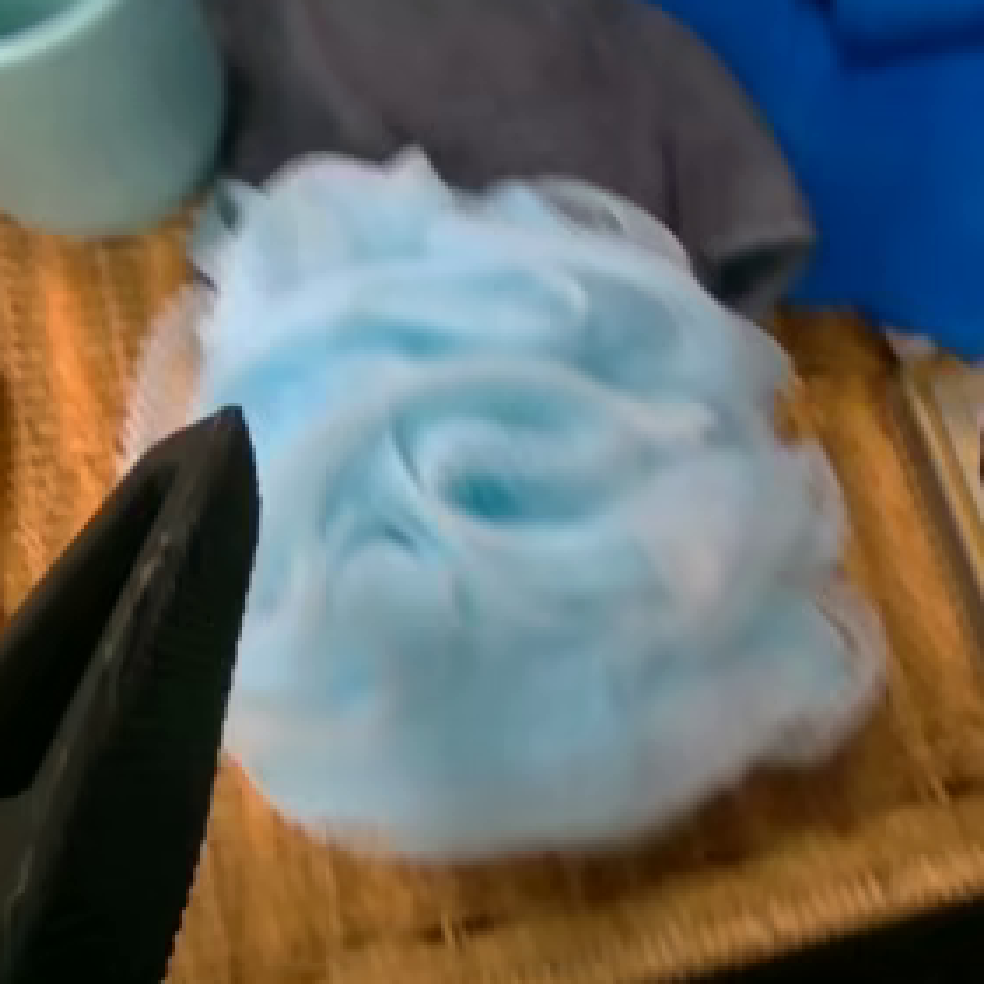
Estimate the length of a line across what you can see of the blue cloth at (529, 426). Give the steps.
Real size ≈ 12.1 cm
Edges: (507, 186), (569, 848)
Apparent size = √((569 − 507)² + (848 − 186)²) = 665 px
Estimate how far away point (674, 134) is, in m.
0.274
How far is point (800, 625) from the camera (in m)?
0.206
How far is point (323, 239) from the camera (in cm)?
20.2
